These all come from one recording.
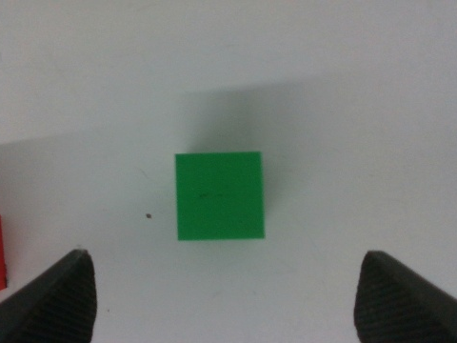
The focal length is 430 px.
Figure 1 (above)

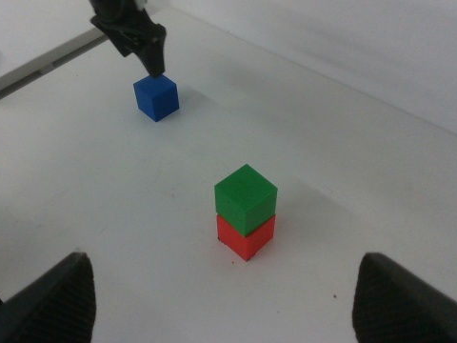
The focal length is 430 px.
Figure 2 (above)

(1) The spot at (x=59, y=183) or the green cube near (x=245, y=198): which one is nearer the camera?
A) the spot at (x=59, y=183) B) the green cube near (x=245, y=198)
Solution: B)
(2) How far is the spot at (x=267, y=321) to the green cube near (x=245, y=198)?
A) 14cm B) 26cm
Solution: A)
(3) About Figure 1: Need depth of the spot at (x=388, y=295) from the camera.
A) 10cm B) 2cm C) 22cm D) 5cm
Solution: A)
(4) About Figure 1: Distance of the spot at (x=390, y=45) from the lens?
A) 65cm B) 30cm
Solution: B)
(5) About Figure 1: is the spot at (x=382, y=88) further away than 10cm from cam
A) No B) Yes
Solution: B)
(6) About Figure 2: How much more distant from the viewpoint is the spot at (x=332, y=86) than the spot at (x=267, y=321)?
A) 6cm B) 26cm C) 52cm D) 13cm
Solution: B)
